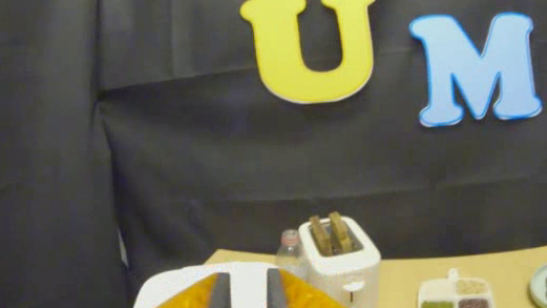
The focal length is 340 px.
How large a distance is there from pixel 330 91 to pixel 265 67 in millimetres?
192

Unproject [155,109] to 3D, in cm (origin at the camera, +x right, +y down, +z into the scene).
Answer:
(-36.3, -15.2, 98.1)

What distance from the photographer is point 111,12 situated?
3.176 ft

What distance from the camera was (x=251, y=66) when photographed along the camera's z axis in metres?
0.891

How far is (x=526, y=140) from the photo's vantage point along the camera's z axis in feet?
2.403

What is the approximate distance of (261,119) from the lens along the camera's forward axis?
919 mm

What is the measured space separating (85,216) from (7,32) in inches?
26.46

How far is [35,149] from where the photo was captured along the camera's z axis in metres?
0.758

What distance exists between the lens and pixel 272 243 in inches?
38.12

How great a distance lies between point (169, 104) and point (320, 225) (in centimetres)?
60.1

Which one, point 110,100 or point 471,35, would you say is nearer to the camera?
point 471,35

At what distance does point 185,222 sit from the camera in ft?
3.376

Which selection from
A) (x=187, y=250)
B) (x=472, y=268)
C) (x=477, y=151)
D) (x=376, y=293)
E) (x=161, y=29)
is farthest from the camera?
(x=187, y=250)

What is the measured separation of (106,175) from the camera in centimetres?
101.5

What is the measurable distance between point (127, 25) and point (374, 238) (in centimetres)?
108.6

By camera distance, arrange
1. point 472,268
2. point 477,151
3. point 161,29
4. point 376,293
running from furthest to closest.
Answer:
point 161,29 → point 477,151 → point 472,268 → point 376,293

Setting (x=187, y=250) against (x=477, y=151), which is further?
(x=187, y=250)

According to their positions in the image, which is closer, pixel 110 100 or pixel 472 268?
pixel 472 268

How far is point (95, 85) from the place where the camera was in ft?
3.230

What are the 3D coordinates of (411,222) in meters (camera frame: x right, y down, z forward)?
(0.390, 0.223, 0.877)

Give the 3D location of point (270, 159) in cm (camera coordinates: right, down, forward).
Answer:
(-0.8, 1.7, 93.4)

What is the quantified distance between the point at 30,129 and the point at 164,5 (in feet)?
1.961

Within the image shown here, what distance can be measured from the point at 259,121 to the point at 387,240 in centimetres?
53.3
